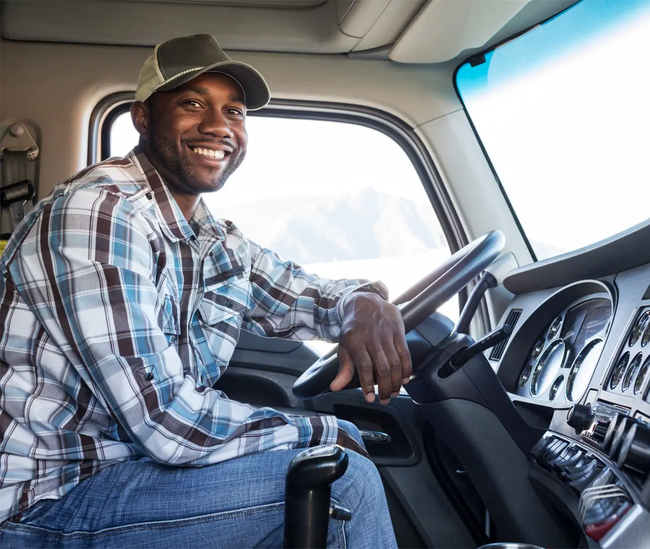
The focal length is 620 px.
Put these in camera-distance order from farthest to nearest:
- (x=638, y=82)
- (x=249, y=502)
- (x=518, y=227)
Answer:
(x=518, y=227) → (x=638, y=82) → (x=249, y=502)

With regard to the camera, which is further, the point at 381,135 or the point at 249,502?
the point at 381,135

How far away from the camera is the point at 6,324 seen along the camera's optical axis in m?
1.11

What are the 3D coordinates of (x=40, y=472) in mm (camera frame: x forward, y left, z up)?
(1041, 480, -334)

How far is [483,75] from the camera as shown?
2193 millimetres

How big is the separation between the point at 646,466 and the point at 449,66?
1643 mm

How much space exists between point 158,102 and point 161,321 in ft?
2.05

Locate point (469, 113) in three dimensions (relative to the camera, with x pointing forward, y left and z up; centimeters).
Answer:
(222, -52, 58)

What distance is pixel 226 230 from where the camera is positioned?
1587 mm

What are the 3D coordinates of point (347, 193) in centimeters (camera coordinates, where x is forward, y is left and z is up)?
(228, -8, 30)

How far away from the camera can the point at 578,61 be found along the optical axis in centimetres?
192

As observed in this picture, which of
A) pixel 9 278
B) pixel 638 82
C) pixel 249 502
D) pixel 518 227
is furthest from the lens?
pixel 518 227

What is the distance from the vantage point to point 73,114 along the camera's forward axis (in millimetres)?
2074

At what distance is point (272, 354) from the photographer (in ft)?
7.00

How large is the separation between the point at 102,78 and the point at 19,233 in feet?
3.60

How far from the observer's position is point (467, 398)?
1366mm

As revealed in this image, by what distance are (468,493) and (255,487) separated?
91 centimetres

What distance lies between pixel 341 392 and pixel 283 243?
1.89 feet

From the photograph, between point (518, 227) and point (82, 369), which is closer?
point (82, 369)

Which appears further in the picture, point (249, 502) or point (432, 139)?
point (432, 139)

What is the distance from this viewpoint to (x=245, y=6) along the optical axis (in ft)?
6.75

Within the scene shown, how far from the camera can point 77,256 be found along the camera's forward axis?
1.05 metres

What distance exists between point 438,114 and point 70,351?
1582 mm
